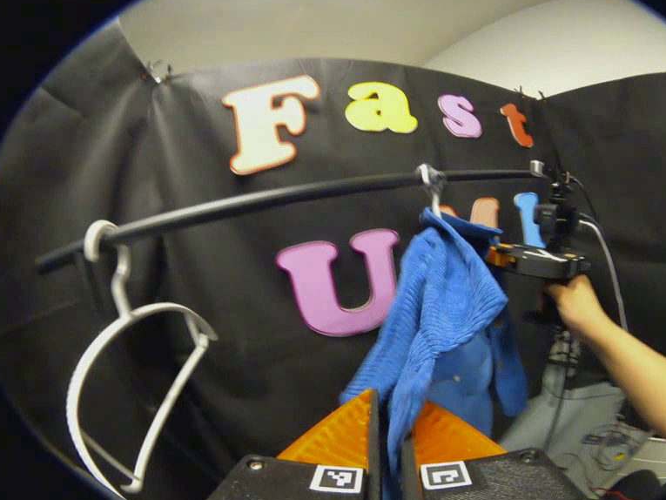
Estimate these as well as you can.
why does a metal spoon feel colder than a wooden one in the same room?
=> metal conducts heat away from your hand faster than wood does.
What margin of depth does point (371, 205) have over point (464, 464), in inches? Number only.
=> 26.0
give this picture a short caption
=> gripper reaching for hanging blue clothing
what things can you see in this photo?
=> a blue garment on a hanger, an empty white hanger, a black rod, colorful letters on a black backdrop, gripper parts and someone's arm.
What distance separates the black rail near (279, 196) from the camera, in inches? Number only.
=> 8.9
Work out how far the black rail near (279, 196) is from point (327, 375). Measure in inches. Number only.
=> 23.5
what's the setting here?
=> indoors, in front of a black cloth backdrop
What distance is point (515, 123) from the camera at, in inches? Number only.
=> 35.9
